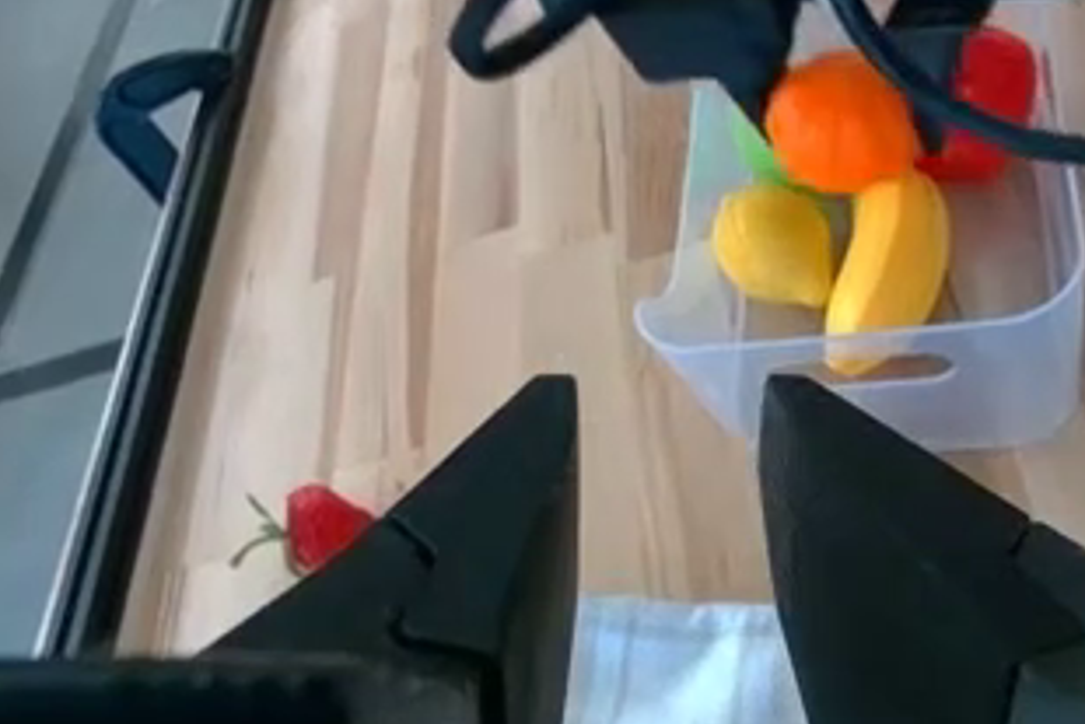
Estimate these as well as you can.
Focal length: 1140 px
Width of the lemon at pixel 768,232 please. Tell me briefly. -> About 42 mm, judging by the image.
